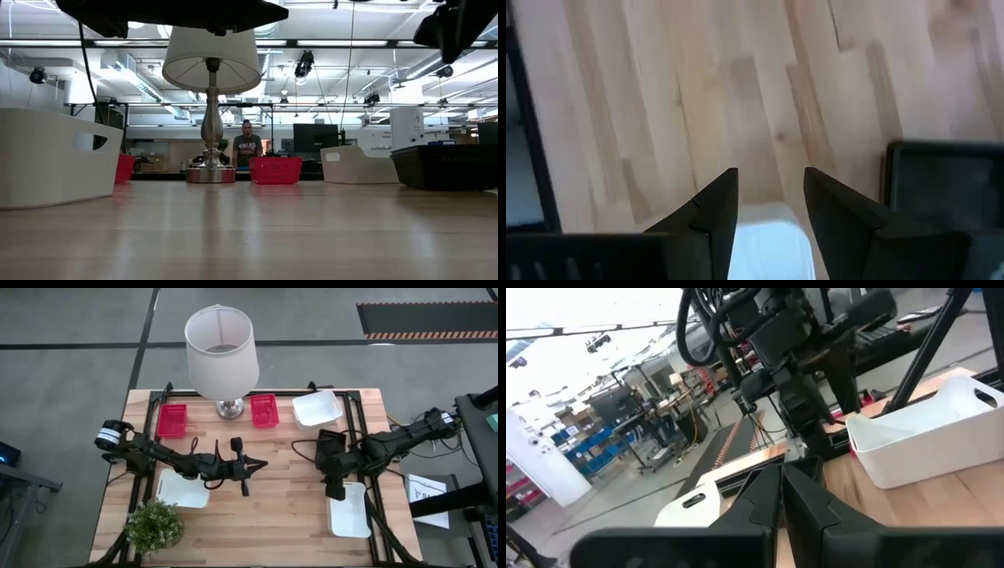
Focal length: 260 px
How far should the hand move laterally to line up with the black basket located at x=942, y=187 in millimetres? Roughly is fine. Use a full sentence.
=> Seen from the wrist camera, the black basket located at x=942, y=187 is offset from the fingertips by 178 mm right.
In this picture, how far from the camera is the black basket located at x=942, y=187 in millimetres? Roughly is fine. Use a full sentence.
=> The distance between the camera and the black basket located at x=942, y=187 comes out to 251 mm.
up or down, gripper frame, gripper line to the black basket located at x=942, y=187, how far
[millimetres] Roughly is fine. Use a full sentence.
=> Relative to where the jaws point in the wrist view, the black basket located at x=942, y=187 is 78 mm down.
